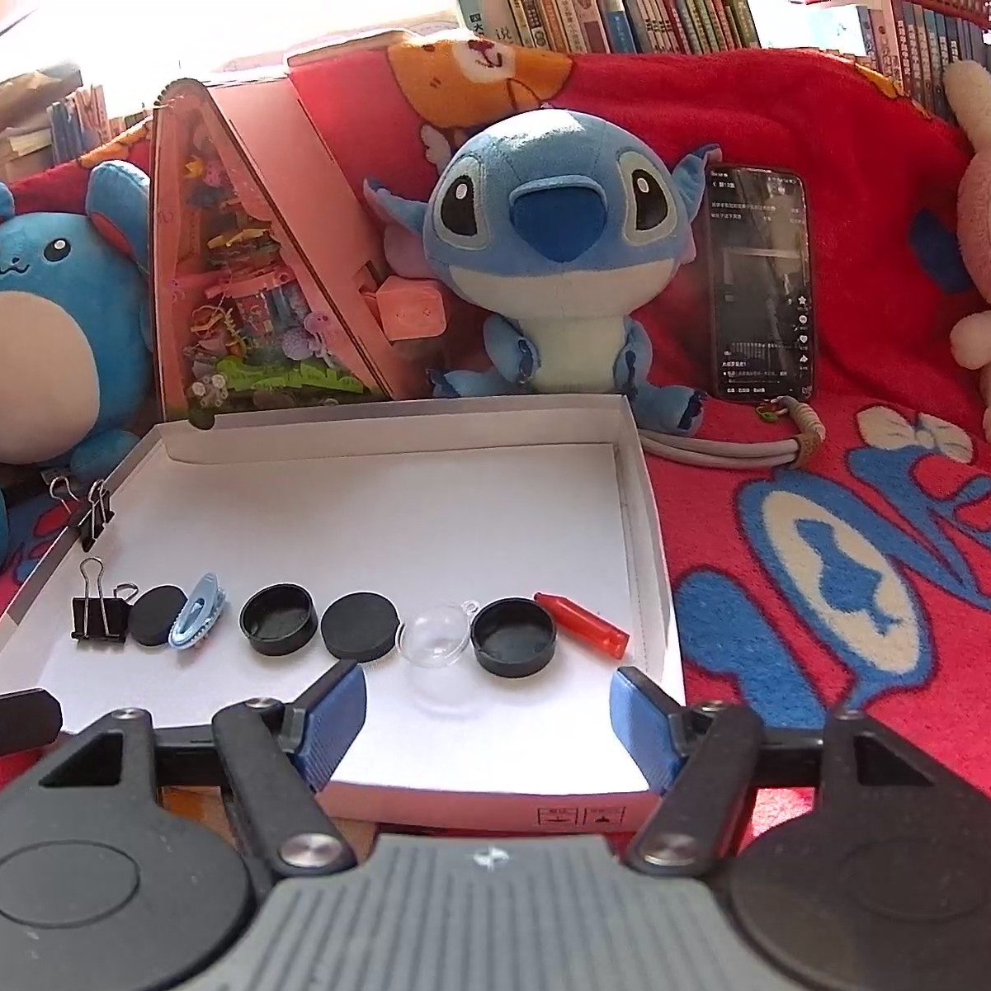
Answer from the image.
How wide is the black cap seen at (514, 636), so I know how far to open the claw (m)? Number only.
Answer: 0.034
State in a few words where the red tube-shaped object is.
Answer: in the white shallow box
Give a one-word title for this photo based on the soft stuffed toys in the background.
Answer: Plushies
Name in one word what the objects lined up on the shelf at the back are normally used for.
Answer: reading
